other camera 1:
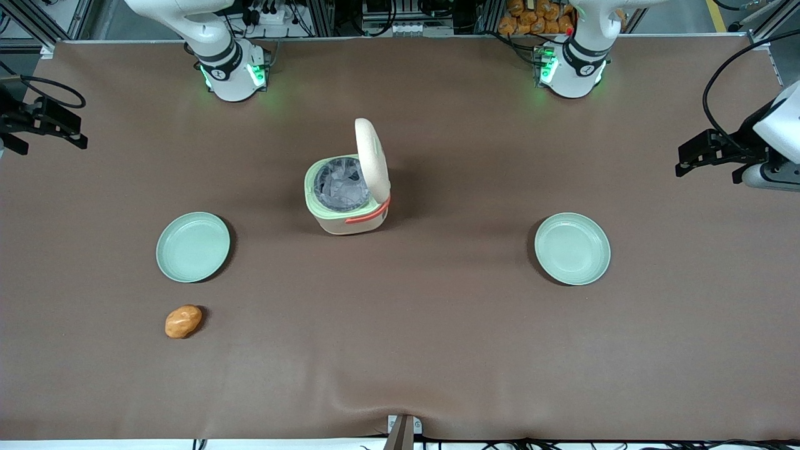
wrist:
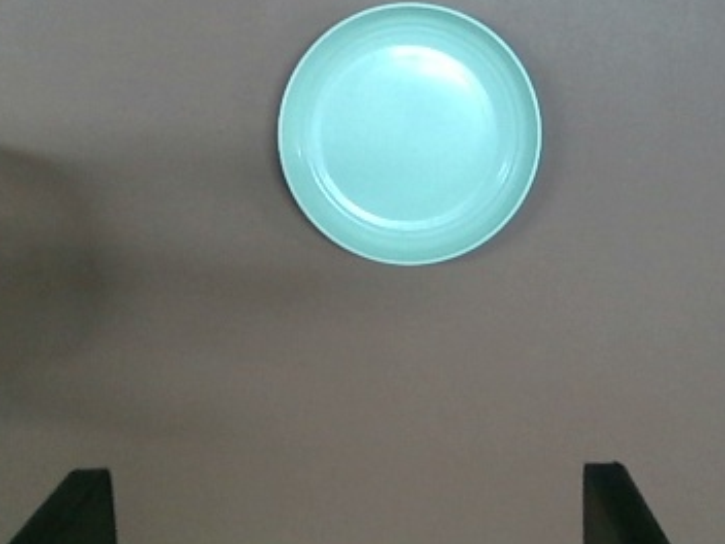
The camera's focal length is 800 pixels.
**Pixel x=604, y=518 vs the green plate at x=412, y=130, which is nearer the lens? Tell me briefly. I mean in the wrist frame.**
Going with pixel x=604, y=518.

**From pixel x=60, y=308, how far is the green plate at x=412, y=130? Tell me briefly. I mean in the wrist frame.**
Roughly 32.1 centimeters in a straight line.

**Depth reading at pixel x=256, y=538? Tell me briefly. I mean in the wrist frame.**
Close to 71.2 centimeters.

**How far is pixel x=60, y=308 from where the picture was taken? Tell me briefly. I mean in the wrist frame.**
Approximately 66.5 centimeters.

